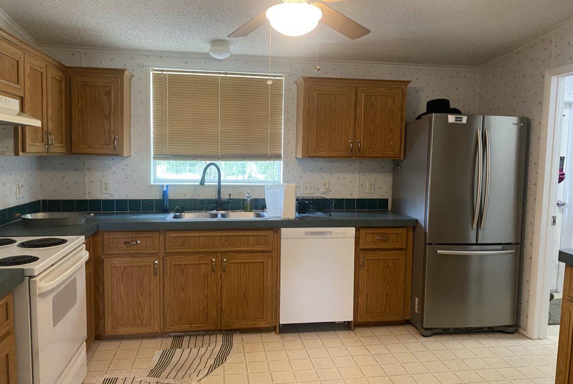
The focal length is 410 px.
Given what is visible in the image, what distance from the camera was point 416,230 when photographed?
3.31 m

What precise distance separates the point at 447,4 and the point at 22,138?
272cm

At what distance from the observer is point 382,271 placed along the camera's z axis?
3.33 m

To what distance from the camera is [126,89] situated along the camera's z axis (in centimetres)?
335

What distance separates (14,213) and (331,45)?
2.71 m

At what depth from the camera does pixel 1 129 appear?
2416 mm

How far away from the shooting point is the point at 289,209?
3.22 m

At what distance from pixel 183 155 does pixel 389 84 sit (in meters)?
1.90

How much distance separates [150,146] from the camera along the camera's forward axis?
140 inches

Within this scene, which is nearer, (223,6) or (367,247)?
(223,6)

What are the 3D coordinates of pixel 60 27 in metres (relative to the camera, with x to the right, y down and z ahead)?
(-1.61, -1.18, 2.90)

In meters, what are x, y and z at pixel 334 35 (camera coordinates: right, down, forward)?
(0.35, -1.16, 3.02)

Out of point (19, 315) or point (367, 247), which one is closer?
point (19, 315)

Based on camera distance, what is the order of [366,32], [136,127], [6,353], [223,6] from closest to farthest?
[6,353] < [366,32] < [223,6] < [136,127]

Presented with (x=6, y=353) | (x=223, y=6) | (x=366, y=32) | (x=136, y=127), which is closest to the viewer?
(x=6, y=353)

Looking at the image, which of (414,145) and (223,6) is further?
(414,145)

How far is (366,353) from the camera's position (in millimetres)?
2939

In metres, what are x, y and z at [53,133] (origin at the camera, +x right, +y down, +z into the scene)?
(-1.66, -0.42, 2.89)

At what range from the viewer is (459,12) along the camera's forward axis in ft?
8.44

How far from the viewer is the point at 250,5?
8.13 feet

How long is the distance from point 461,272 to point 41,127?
3228mm

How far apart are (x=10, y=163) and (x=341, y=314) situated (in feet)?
8.93

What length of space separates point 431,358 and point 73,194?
3126mm
